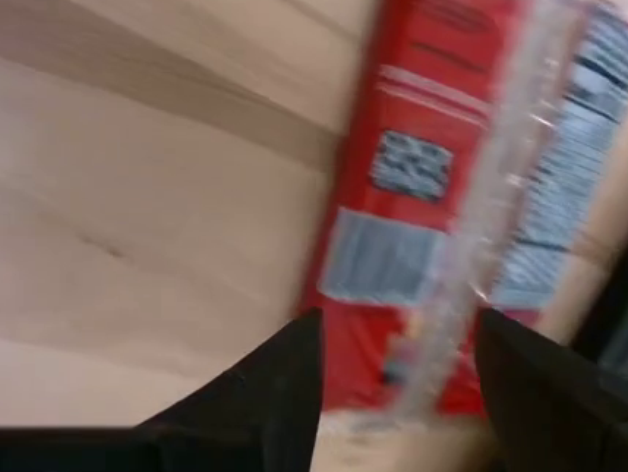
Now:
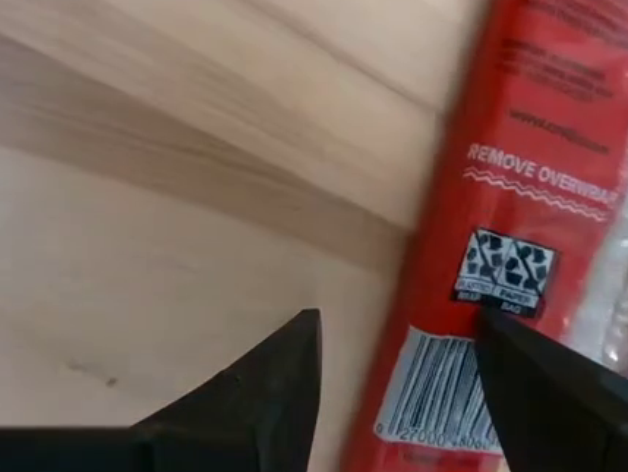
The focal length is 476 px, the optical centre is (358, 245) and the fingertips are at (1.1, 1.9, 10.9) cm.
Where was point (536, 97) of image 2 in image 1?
[430, 29]
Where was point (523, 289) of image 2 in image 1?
[427, 179]
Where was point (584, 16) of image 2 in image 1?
out of view
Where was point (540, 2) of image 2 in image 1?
out of view
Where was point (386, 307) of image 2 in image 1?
[325, 194]
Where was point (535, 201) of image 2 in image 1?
[433, 111]
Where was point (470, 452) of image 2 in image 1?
[391, 304]
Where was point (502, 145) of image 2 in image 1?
[406, 66]
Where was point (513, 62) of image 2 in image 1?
[413, 2]
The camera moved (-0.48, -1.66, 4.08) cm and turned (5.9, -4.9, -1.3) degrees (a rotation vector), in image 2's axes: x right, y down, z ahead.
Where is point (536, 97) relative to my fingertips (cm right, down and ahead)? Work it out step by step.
Same point in image 1: (430, 29)
Lens distortion: small
Without the rotation = (430, 29) rotated by (-5.9, 4.9, 1.3) degrees = (473, 85)
Parallax in x = 473 − 536 = -63 px
Pixels from centre = 473 − 358 = 115 px
Depth = (focal length × move right − pixels from centre × move ahead) / parallax = (476 × (-0.48) − 115 × 4.08) / (-63) = (-228.48 − 469.2) / (-63) = -697.68 / (-63) = 11.1 cm
Right of the camera = (x − centre x) × depth / focal length = (536 − 358) × 11.1 / 476 = 4.2 cm
Down from the camera = (y − centre y) × depth / focal length = (97 − 245) × 11.1 / 476 = -3.5 cm
Offset = (right, down, depth) − fingertips = (4.2, -3.5, 11.1) − (1.1, 1.9, 10.9) = (3.1, -5.4, 0.2) cm
Would closing now pinch that exact spot? no
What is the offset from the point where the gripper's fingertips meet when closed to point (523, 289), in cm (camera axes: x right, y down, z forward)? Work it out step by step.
Same point in image 1: (427, 179)
Lens distortion: small
Without the rotation = (427, 179) rotated by (-5.9, 4.9, 1.3) degrees = (469, 230)
Parallax in y = 230 − 289 = -59 px
Pixels from centre = 230 − 245 = -15 px
Depth = (focal length × move down − pixels from centre × move ahead) / parallax = (476 × (-1.66) − (-15) × 4.08) / (-59) = (-790.16 − (-61.2)) / (-59) = -728.96 / (-59) = 12.4 cm
Right of the camera = (x − centre x) × depth / focal length = (523 − 358) × 12.4 / 476 = 4.3 cm
Down from the camera = (y − centre y) × depth / focal length = (289 − 245) × 12.4 / 476 = 1.1 cm
Offset = (right, down, depth) − fingertips = (4.3, 1.1, 12.4) − (1.1, 1.9, 10.9) = (3.2, -0.8, 1.5) cm
Would closing now pinch that exact spot? no
